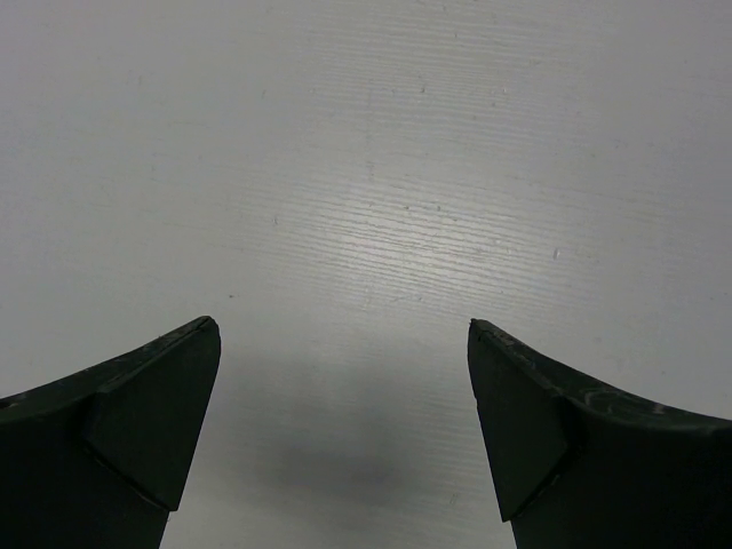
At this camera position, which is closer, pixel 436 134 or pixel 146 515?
pixel 146 515

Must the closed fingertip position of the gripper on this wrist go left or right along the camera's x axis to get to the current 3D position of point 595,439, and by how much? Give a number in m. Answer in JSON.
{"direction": "right", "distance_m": 0.043}

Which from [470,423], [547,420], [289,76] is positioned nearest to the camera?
[547,420]

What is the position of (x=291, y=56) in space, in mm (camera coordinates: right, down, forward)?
(-41, -138, 277)

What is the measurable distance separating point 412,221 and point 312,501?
0.564 ft

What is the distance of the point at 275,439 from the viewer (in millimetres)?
259

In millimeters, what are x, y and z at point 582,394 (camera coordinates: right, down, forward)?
(42, 22, 84)

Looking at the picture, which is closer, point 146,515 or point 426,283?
point 146,515

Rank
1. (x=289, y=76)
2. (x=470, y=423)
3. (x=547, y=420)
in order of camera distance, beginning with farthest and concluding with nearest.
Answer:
(x=289, y=76) > (x=470, y=423) > (x=547, y=420)

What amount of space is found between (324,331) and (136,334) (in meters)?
0.113

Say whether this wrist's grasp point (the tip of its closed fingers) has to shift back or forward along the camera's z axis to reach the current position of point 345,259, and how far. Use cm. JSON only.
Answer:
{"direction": "forward", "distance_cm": 11.6}

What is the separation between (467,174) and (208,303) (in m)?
0.172

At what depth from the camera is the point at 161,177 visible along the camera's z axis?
0.275 meters

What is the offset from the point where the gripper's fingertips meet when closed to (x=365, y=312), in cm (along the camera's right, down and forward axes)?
(1.0, 0.3, 11.3)

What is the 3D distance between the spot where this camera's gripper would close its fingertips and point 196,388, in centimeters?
4.8

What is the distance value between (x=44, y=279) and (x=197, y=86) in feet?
0.500

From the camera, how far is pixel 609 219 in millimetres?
260

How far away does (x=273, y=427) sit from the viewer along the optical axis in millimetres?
260

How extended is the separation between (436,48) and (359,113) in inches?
2.45

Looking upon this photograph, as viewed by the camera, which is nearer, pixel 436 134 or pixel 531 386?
pixel 531 386

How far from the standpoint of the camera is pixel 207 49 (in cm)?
28.0

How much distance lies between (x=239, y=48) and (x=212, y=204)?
100 millimetres

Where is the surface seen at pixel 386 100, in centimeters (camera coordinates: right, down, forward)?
(1.7, -10.9, 27.2)

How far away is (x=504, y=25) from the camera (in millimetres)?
272

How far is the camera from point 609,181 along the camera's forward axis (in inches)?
10.31

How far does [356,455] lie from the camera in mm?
257

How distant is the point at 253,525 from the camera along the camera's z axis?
256 mm
